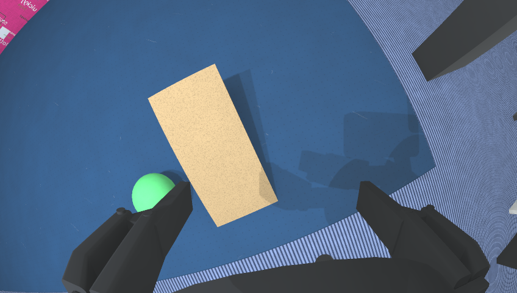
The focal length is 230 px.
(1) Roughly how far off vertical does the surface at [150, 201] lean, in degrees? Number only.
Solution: 70
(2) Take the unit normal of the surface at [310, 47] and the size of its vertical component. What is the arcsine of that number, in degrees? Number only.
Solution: 90
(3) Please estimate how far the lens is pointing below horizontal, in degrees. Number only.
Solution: 81
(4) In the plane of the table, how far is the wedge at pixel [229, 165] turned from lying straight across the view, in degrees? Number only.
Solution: 65
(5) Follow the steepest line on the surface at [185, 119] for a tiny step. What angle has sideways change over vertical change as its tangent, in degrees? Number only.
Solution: 67
